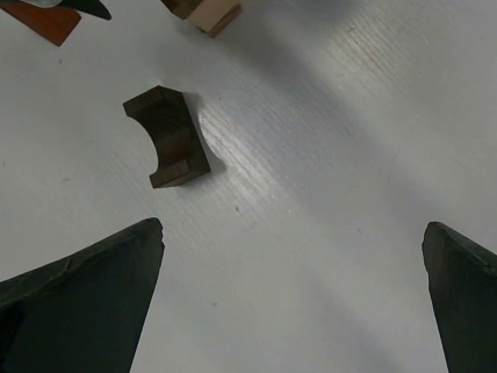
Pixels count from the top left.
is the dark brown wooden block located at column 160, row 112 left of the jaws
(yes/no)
Yes
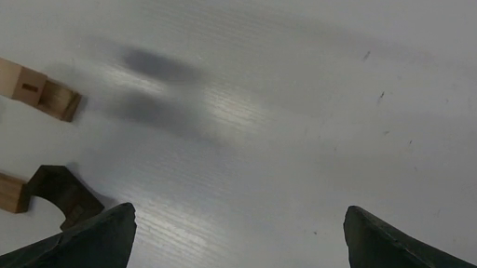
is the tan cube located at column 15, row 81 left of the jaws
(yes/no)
Yes
